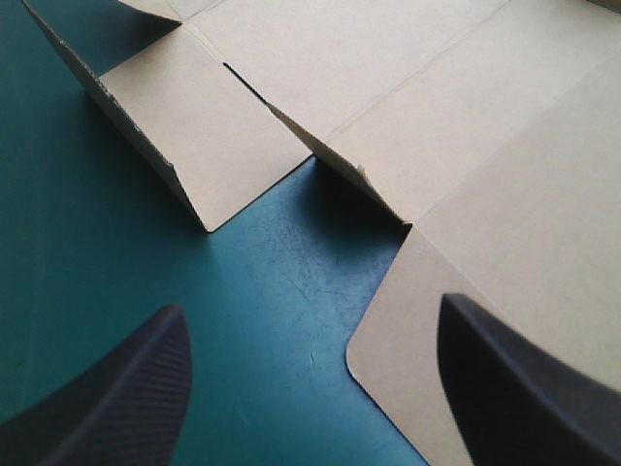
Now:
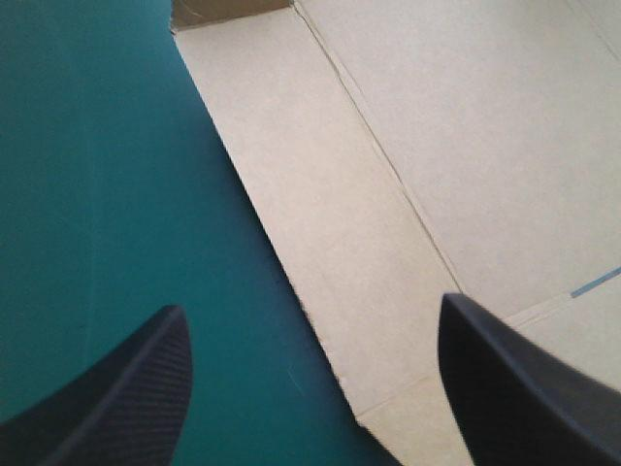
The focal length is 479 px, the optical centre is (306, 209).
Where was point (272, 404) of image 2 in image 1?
[221, 443]
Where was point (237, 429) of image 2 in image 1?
out of view
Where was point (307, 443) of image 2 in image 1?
out of view
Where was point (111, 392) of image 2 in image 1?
on the gripper
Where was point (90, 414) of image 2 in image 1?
on the gripper
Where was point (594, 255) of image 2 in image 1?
[530, 290]
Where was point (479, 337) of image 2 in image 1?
on the gripper
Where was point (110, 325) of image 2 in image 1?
[53, 364]
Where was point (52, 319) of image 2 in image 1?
out of view
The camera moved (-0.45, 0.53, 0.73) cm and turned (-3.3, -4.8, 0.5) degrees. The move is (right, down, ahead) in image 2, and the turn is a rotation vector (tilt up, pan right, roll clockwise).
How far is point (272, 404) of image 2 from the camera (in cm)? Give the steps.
In image 1: (221, 443)
Lens distortion: small
Corrected for the turn = (221, 443) rotated by (3.3, 4.8, -0.5) degrees = (265, 408)
Parallax in x = 265 − 272 = -7 px, too small to triangulate
Estimated depth ≈ 29.9 cm
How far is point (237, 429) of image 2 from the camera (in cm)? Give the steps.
In image 1: out of view, so can't triangulate
Estimated depth ≈ 29.5 cm
